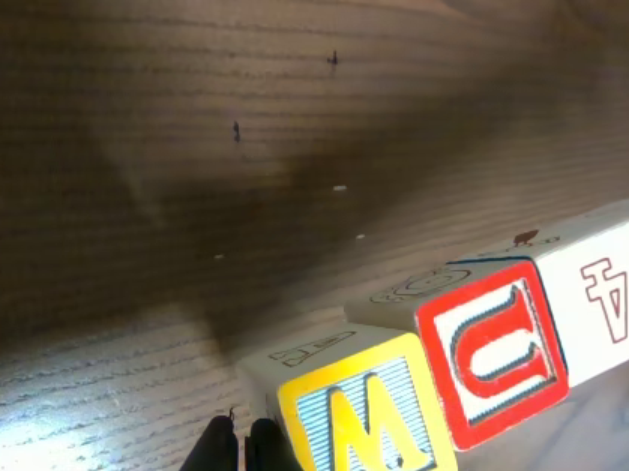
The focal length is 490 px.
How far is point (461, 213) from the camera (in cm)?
18.5
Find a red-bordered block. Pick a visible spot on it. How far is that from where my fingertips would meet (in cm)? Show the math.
Where the fingertips would meet: at (241, 442), depth ≈ 9.5 cm
Red-bordered block: at (487, 329), depth ≈ 9.7 cm
Forward = object depth - fingertip depth = 9.7 - 9.5 = 0.2 cm
Right of the fingertips ≈ 4.9 cm
Down from the fingertips ≈ -2.2 cm
Straight-line distance = √(forward² + right² + down²) = √(0.2² + 4.9² + (-2.2)²) = 5.4 cm
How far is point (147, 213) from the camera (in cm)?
11.8
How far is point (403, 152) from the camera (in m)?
0.162
